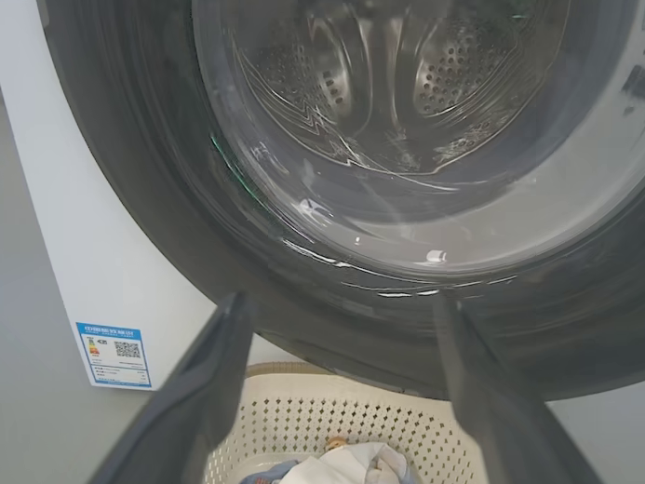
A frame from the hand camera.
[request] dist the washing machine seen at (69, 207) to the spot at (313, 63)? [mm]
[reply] 243 millimetres.
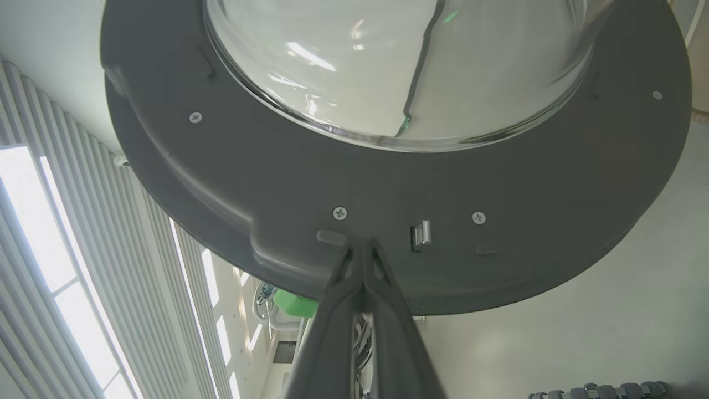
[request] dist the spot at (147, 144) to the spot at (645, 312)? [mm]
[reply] 640 millimetres.
